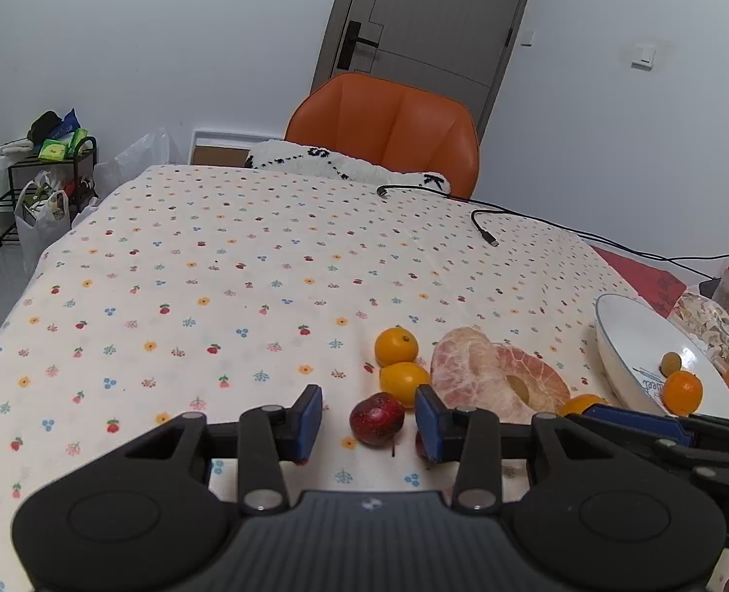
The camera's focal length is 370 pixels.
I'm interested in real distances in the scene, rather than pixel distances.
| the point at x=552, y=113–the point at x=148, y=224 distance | 1512 mm |
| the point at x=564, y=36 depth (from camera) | 1076 mm |
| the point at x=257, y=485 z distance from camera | 64 mm |
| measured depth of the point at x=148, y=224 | 277 mm |
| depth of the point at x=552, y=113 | 1220 mm |
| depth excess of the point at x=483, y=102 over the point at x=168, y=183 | 1236 mm |
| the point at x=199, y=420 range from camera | 92 mm |
